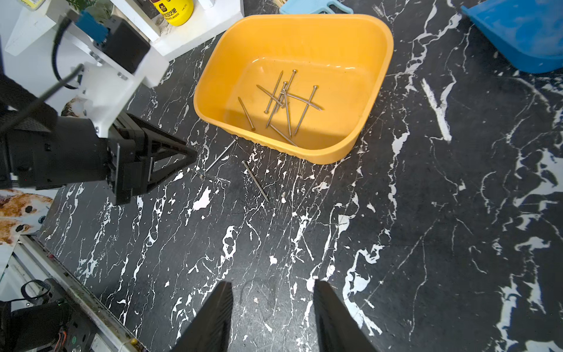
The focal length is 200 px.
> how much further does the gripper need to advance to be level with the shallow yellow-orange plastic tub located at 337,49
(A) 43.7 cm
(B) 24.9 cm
B
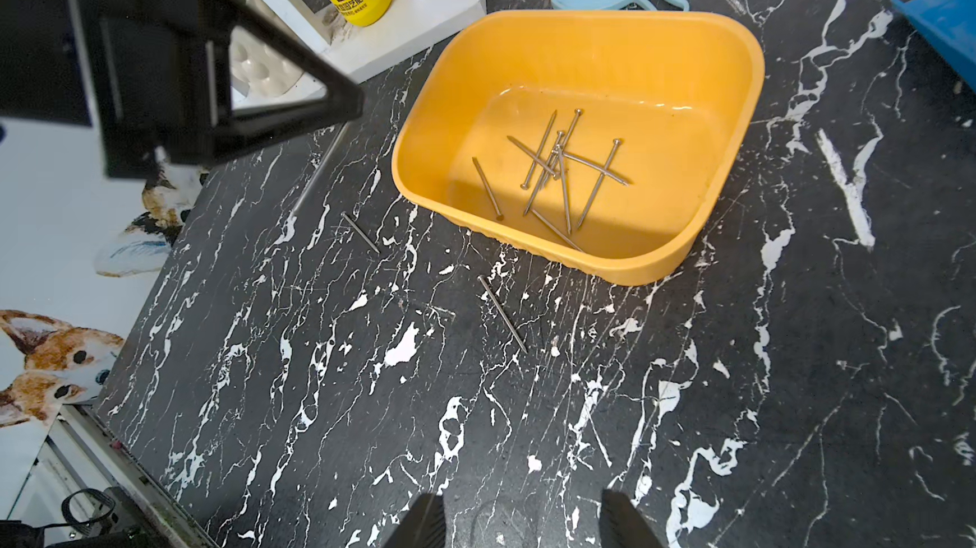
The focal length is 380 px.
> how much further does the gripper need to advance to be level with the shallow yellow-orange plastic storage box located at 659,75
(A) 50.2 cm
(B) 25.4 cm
B
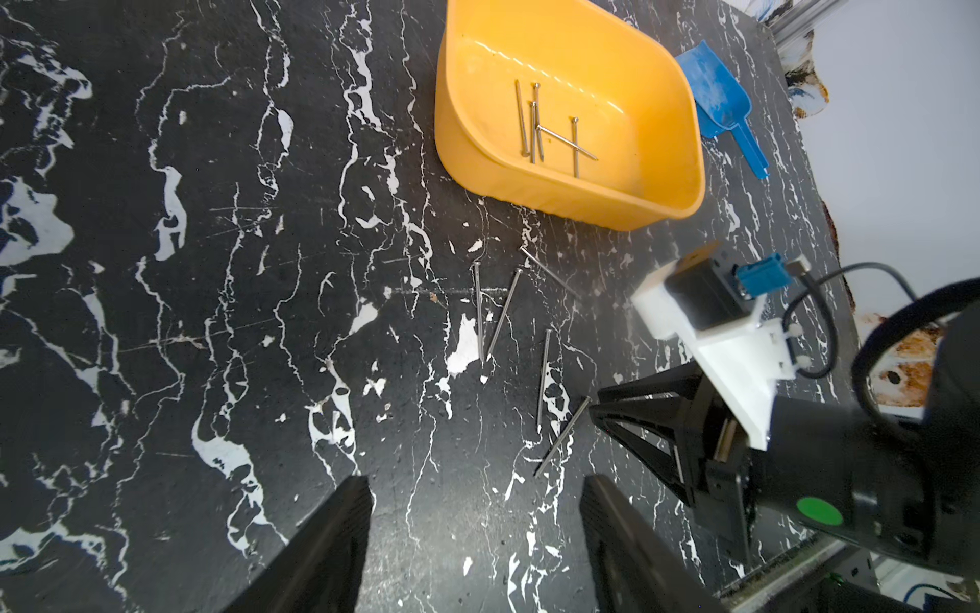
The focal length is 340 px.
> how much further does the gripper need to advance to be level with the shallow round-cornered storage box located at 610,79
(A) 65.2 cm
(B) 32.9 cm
B
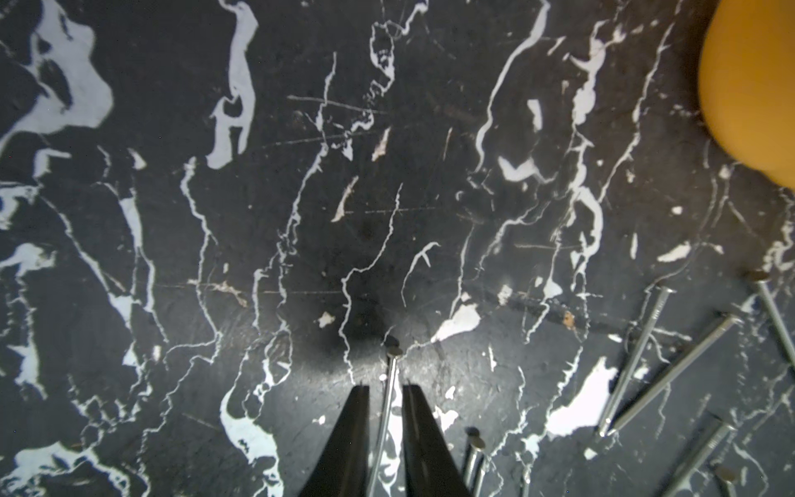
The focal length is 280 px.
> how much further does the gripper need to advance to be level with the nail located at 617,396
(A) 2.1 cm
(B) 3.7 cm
A
